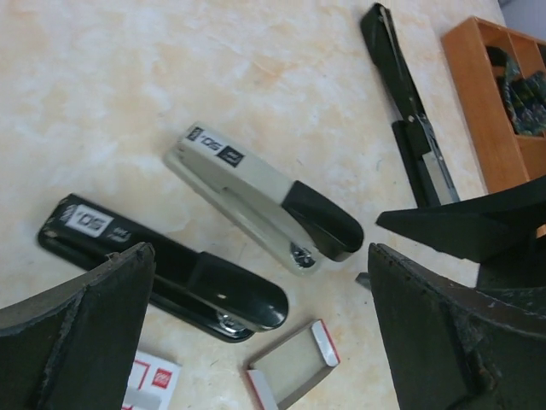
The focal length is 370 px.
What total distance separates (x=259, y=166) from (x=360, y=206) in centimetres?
14.6

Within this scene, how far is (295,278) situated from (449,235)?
12.0 centimetres

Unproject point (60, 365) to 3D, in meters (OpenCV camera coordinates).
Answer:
(-0.047, 0.035, 0.078)

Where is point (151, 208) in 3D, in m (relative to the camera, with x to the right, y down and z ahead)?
(-0.086, 0.003, 0.257)

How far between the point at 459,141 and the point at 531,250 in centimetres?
30.5

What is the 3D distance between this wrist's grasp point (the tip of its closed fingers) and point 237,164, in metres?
0.114

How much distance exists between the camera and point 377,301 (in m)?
0.139

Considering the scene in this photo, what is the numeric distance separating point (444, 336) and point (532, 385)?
0.089ft

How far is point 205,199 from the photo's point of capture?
0.919ft

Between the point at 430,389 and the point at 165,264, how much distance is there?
5.87 inches

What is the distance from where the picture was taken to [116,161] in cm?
25.2

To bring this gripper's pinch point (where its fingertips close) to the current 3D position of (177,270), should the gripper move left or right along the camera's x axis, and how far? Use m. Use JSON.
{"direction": "left", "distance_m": 0.048}

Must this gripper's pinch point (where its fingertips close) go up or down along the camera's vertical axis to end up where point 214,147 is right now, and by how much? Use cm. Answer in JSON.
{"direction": "up", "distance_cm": 5.9}

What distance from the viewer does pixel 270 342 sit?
27.8cm

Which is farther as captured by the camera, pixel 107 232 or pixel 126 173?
pixel 126 173

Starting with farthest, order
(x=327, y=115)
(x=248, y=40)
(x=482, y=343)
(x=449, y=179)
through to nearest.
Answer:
1. (x=449, y=179)
2. (x=327, y=115)
3. (x=248, y=40)
4. (x=482, y=343)

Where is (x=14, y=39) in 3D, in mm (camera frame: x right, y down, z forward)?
(-173, -110, 238)

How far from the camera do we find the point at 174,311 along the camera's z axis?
23.9cm

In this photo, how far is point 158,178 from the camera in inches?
10.44

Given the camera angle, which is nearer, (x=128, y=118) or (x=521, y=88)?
(x=128, y=118)

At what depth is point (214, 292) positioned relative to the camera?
20.6 centimetres

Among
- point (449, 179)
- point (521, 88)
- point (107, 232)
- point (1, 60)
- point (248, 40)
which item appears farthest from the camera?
point (521, 88)

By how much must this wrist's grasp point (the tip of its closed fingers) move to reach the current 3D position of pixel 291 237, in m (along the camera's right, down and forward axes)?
(0.020, 0.007, 0.146)

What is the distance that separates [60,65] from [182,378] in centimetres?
22.9

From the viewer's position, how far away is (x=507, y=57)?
481mm

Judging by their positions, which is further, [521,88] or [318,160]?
[521,88]

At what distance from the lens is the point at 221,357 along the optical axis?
10.06 inches
